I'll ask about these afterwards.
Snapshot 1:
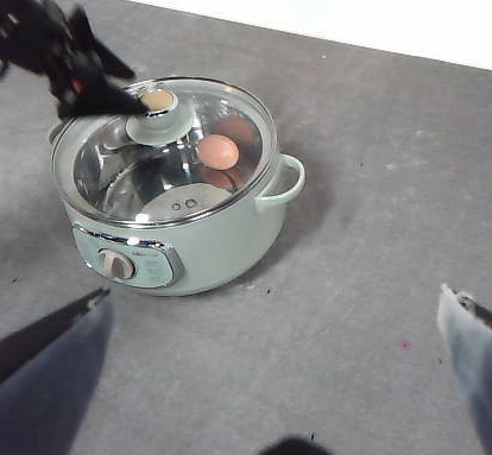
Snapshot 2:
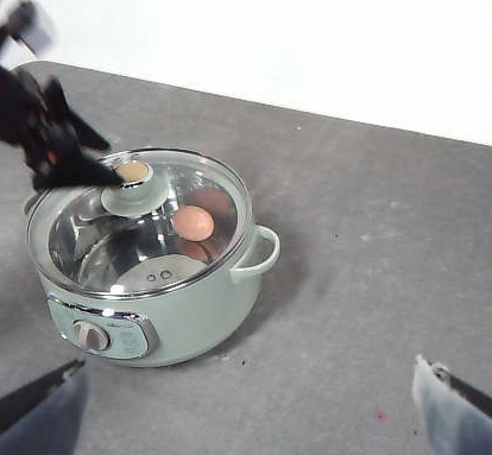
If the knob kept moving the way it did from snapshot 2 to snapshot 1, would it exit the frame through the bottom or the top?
The top
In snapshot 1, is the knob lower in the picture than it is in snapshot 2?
No
